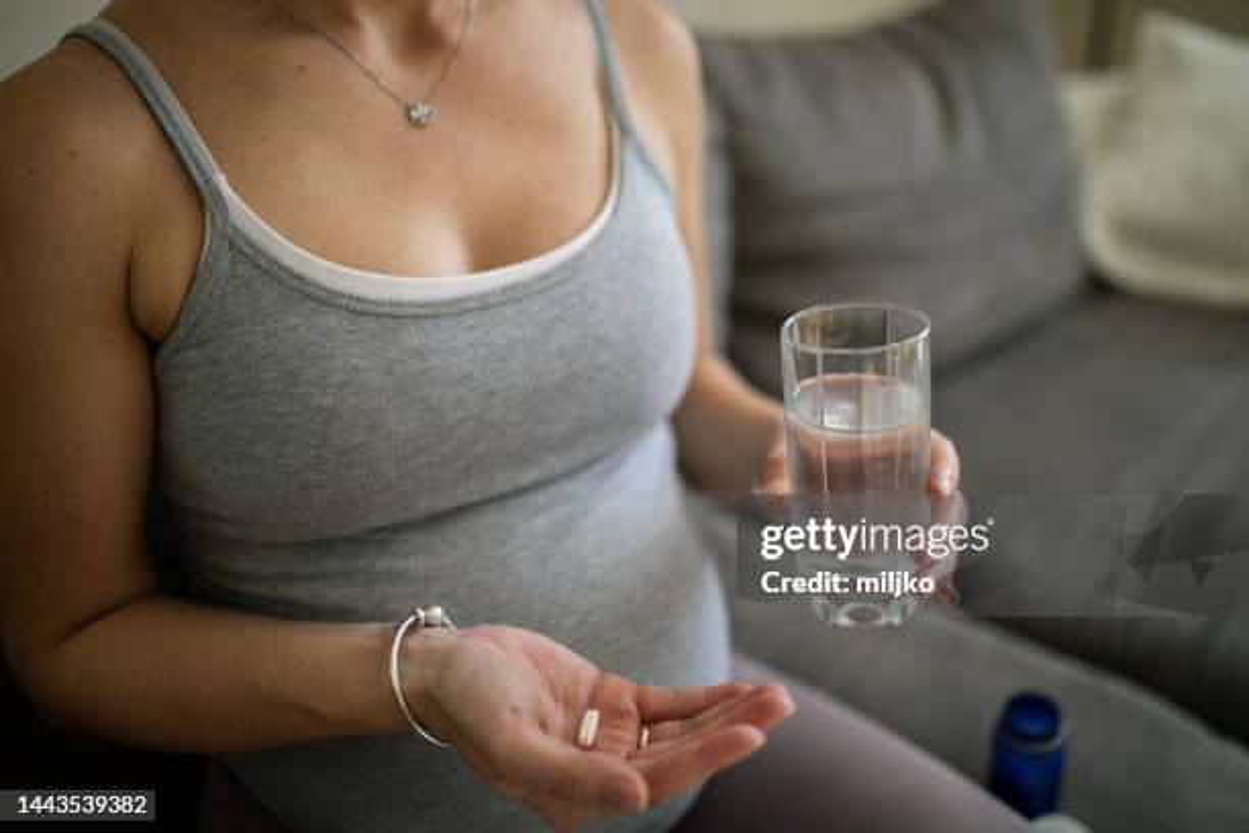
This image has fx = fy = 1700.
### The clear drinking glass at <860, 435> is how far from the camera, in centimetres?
75.3 cm, roughly.

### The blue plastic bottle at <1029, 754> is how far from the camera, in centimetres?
101.2 cm, roughly.

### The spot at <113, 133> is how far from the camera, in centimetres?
75.2 cm, roughly.

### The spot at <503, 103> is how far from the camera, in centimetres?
86.5 cm, roughly.

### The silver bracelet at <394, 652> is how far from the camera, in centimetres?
75.7 cm, roughly.

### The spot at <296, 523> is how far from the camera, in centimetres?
81.4 cm, roughly.

